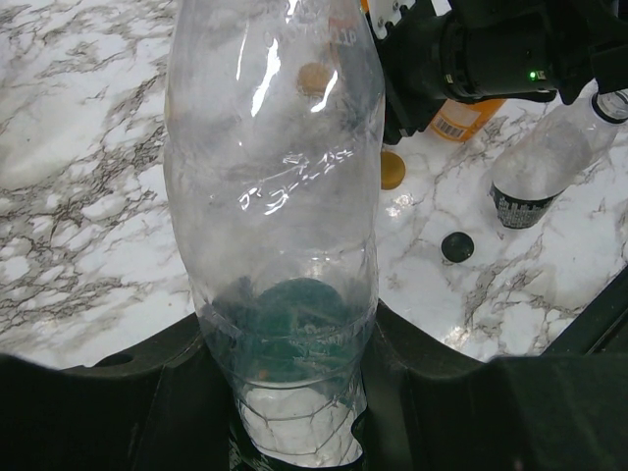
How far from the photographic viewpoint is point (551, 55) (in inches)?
8.19

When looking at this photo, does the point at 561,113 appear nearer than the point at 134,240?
Yes

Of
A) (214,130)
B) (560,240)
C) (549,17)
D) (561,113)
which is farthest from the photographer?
(560,240)

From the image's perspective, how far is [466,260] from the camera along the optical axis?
1.272 feet

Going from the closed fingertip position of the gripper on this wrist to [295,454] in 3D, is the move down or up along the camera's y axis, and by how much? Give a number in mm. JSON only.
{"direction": "down", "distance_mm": 31}

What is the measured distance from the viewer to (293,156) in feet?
0.243

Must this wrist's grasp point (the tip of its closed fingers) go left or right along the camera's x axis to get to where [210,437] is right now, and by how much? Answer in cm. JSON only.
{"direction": "left", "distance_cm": 2.0}

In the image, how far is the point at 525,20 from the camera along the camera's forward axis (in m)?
0.206

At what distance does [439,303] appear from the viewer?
371 millimetres

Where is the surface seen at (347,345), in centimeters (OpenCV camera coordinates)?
(0.7, 2.3, 8.5)

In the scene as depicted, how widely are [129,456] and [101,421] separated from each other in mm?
13

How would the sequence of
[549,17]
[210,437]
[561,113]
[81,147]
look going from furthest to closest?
[81,147] > [561,113] > [549,17] > [210,437]

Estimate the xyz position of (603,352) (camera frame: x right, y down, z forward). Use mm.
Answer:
(284, 111, 375)

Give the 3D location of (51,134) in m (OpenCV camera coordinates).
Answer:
(-0.267, -0.106, 0.382)

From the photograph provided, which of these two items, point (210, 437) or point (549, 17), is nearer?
point (210, 437)

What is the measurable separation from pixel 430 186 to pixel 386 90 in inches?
5.89

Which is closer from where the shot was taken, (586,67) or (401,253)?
(586,67)

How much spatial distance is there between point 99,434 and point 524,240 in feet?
1.409

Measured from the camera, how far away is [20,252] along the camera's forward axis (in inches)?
13.50

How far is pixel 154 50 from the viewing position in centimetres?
42.7

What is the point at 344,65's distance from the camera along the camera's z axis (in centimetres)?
7.4

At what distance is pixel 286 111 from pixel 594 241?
45.7 cm

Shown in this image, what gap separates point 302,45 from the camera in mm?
69

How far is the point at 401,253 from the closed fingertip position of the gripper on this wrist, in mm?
251

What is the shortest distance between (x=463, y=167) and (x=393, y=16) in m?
0.200

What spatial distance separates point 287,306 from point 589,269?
0.435 meters

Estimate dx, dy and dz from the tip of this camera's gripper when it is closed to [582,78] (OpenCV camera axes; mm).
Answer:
(158, -111, 67)
